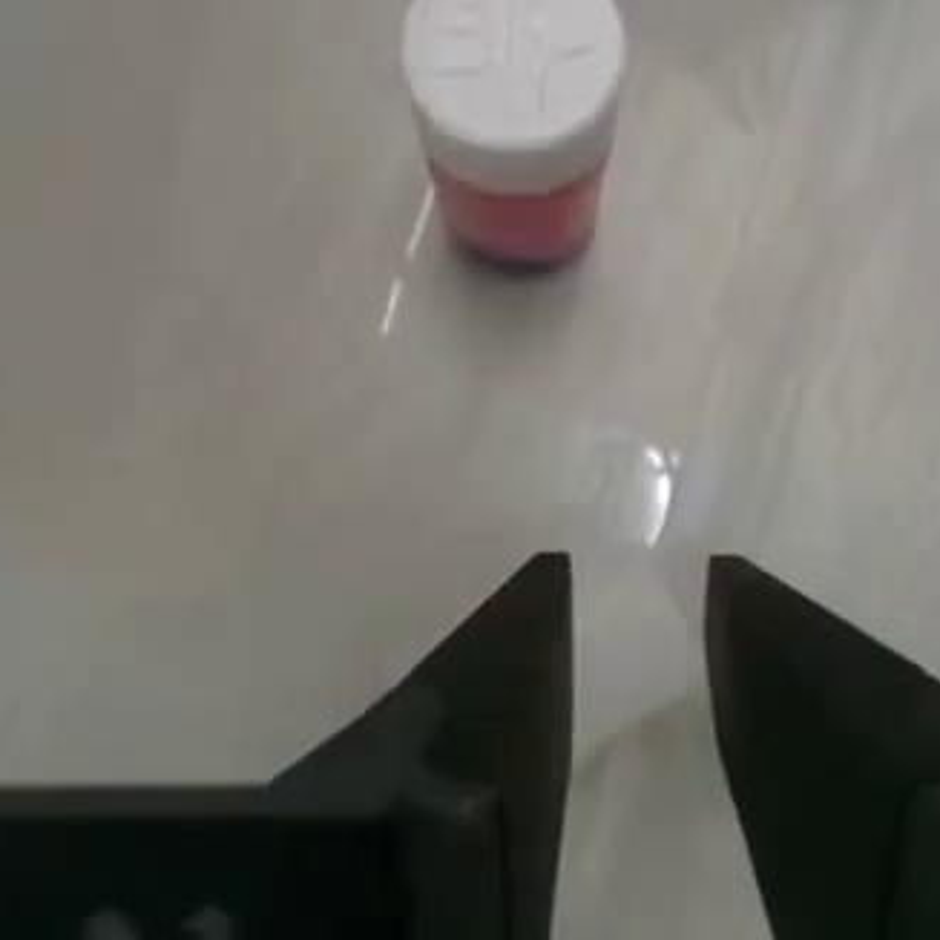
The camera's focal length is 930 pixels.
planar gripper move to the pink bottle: Left 2 cm, up 5 cm
